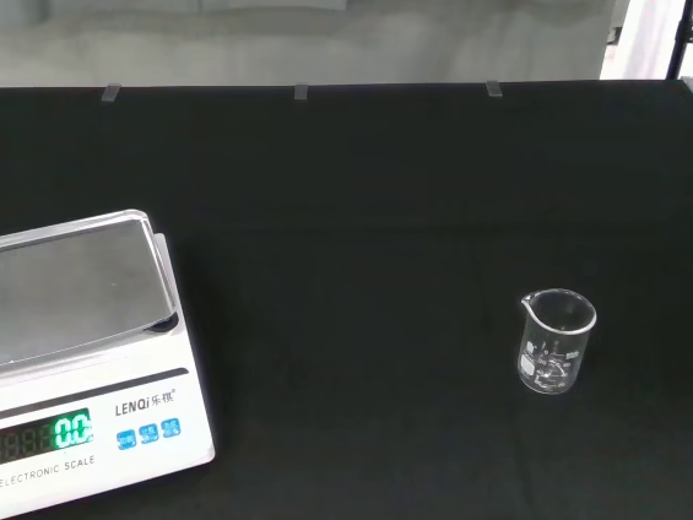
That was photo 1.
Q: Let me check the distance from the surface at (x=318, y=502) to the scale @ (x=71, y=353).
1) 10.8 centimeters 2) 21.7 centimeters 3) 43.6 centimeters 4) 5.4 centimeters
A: 2)
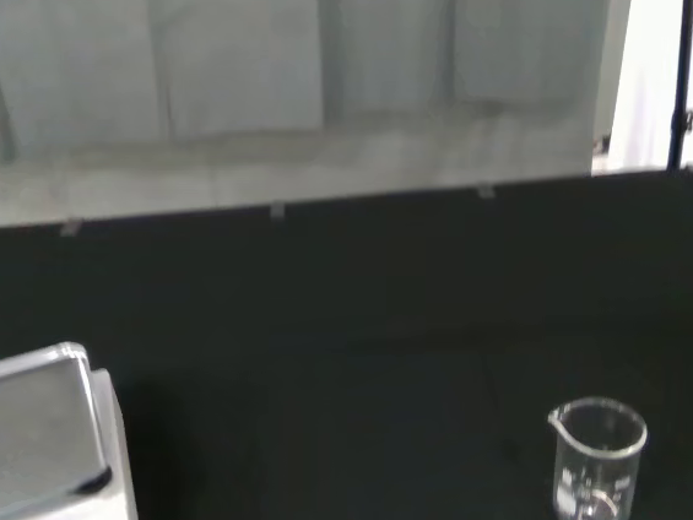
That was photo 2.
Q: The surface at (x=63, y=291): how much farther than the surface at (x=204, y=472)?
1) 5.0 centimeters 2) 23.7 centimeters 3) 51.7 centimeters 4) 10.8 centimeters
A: 2)
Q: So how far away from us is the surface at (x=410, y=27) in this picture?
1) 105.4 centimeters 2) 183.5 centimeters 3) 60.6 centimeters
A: 1)
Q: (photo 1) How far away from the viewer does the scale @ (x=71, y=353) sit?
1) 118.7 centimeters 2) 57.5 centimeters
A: 2)
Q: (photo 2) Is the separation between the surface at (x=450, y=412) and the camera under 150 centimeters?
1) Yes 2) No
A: 1)
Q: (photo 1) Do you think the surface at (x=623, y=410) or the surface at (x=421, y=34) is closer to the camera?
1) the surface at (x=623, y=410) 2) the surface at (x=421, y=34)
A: 1)
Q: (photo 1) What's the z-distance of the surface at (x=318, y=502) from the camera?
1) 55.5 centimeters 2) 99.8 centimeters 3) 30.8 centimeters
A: 1)
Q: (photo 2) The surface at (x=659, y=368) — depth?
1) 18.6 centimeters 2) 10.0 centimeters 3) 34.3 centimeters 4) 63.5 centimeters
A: 4)
